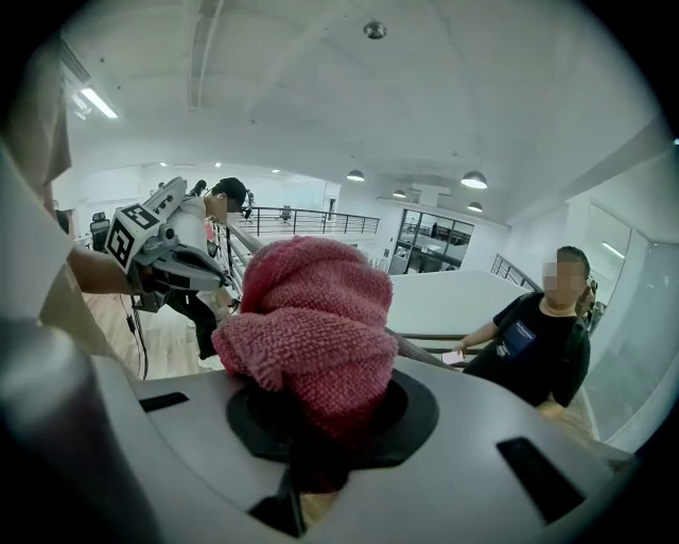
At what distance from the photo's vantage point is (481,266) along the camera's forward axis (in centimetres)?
565.9

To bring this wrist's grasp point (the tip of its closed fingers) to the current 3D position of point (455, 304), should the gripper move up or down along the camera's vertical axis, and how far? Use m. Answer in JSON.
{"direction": "down", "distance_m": 0.367}

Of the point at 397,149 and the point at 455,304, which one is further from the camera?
the point at 397,149

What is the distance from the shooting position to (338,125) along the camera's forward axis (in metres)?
3.495

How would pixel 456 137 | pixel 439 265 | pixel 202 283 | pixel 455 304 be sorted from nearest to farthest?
pixel 202 283
pixel 455 304
pixel 456 137
pixel 439 265

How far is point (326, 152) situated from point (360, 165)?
5.040ft

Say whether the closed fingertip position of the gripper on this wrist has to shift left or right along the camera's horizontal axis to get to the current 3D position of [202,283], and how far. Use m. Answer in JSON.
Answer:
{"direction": "left", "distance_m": 0.198}

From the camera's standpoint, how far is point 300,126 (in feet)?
11.725

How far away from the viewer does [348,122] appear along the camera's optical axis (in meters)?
3.290

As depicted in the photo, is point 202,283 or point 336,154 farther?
point 336,154

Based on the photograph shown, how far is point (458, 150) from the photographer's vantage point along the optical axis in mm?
3026

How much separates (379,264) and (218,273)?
31.142ft

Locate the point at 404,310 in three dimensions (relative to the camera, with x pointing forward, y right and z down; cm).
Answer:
(209.5, 94.4, 59.9)

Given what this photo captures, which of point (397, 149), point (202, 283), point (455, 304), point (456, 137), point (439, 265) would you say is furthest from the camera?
point (439, 265)

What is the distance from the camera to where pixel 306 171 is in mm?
4794

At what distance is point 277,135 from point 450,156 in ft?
16.005

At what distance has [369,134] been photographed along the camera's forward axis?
11.972ft

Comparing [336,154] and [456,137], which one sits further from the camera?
[336,154]

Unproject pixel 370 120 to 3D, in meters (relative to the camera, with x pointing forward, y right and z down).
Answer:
(3.068, 0.832, -3.572)

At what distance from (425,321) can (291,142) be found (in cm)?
538.9

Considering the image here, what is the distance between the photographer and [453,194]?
536.8cm

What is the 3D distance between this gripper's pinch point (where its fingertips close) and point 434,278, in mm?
2061

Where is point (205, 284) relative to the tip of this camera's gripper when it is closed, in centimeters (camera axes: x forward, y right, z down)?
(10.0, -19.5, -2.7)

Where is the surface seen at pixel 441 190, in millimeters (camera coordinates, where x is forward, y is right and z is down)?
(5163, 4012, -2928)

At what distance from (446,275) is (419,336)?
855 mm

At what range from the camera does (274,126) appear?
10.956ft

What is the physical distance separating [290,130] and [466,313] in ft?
18.094
